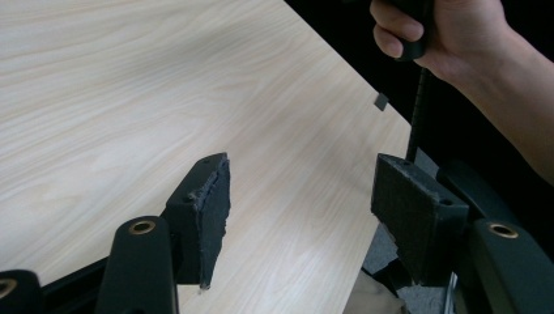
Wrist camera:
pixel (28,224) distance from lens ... 7.6 inches
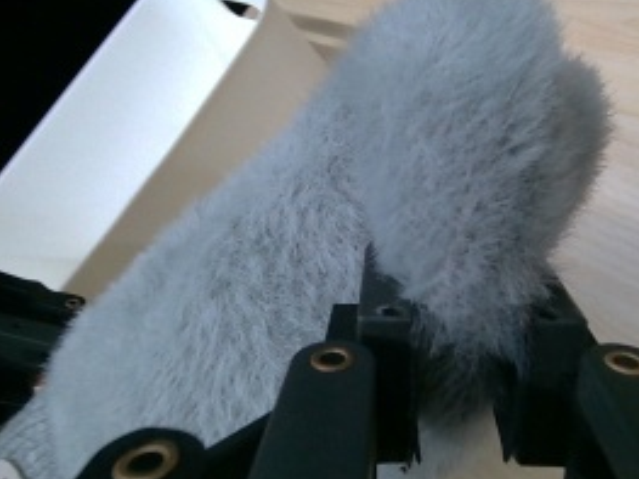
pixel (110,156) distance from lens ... 18.7 inches
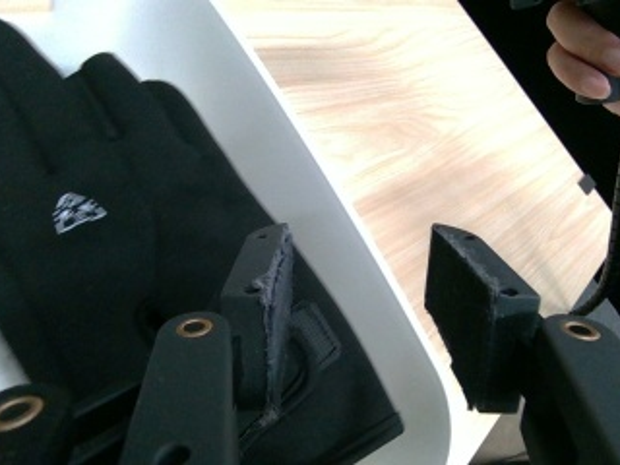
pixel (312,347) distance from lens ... 5.8 inches
